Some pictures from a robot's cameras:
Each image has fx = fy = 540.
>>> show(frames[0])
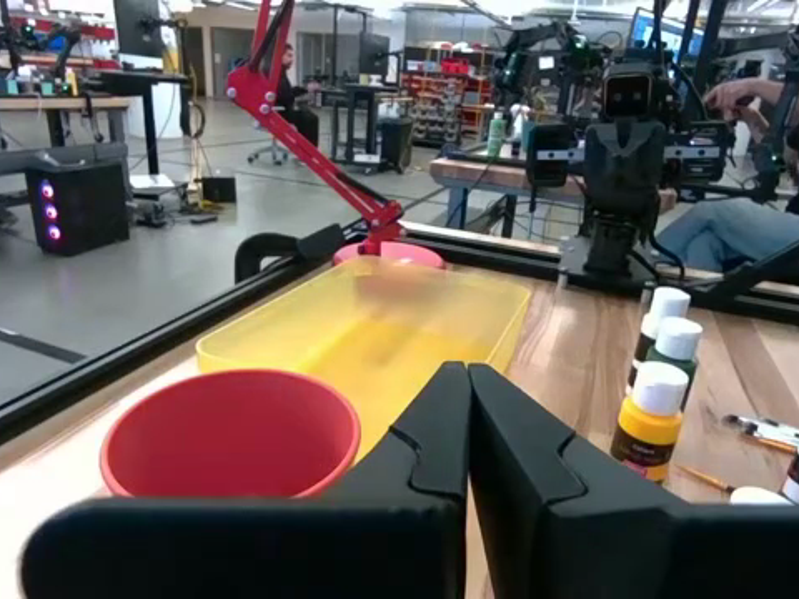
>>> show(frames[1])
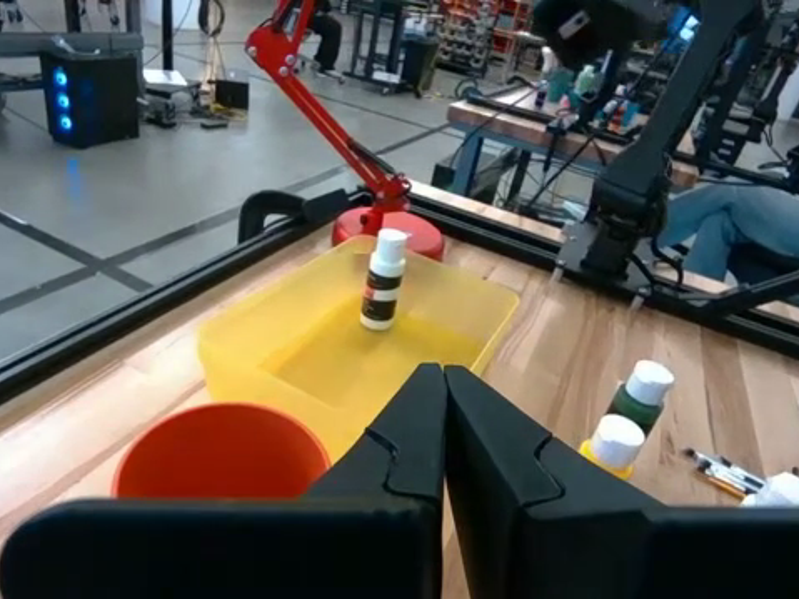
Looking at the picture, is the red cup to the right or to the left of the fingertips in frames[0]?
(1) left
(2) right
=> 1
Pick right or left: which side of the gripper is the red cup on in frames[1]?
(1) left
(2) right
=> 1
